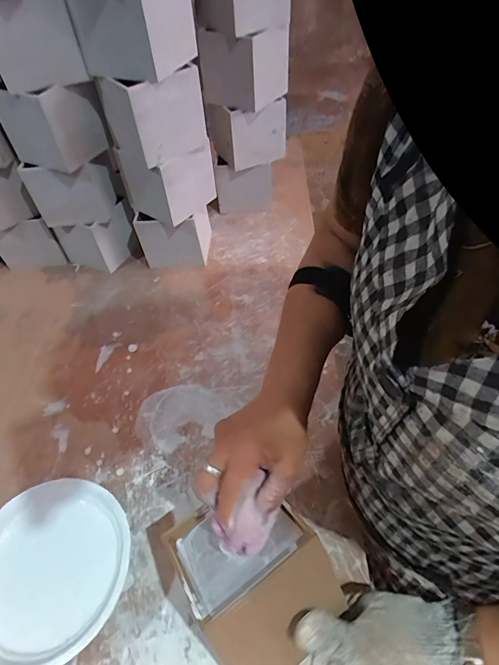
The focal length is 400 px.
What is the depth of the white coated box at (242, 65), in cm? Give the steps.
Opposite edges: (199, 69), (288, 69)
Real span ≈ 14.9 cm
Span in pixels = 288 - 199 = 89 px
Depth = focal length · real span / span in pixels = 400 · 14.9 / 89 = 67.0 cm
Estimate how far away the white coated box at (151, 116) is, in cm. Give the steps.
Opposite edges: (105, 120), (203, 105)
Real span ≈ 14.4 cm
Span in pixels = √((203 - 105)² + (120 - 105)²) = 99 px
Depth = focal length · real span / span in pixels = 400 · 14.4 / 99 = 58.2 cm
